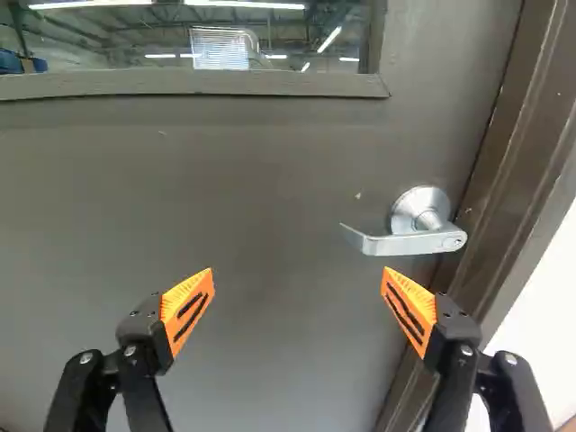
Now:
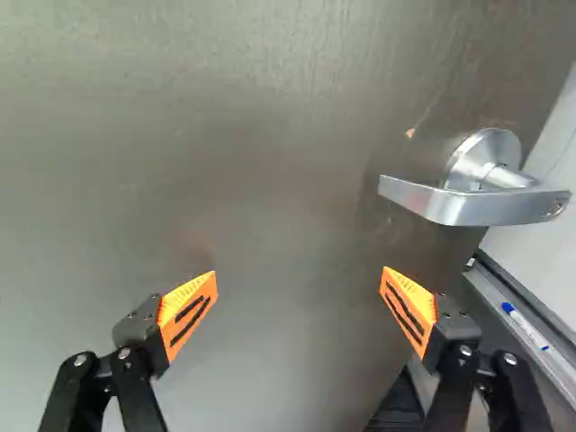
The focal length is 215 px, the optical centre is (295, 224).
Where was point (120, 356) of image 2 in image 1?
on the gripper
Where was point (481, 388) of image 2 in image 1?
on the gripper
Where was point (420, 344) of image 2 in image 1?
on the gripper
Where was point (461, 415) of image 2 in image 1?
on the gripper
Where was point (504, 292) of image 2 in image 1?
hidden
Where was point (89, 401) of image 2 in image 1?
on the gripper
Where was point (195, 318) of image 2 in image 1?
on the gripper
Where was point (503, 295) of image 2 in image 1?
hidden
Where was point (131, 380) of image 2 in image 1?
on the gripper
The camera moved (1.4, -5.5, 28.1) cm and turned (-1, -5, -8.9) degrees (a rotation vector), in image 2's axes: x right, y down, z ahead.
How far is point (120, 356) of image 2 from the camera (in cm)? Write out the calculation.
Match in image 1: it moves with the camera, so can't triangulate
Estimated depth ≈ 9.9 cm
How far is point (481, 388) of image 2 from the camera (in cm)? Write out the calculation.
Match in image 1: it moves with the camera, so can't triangulate
Estimated depth ≈ 10.1 cm
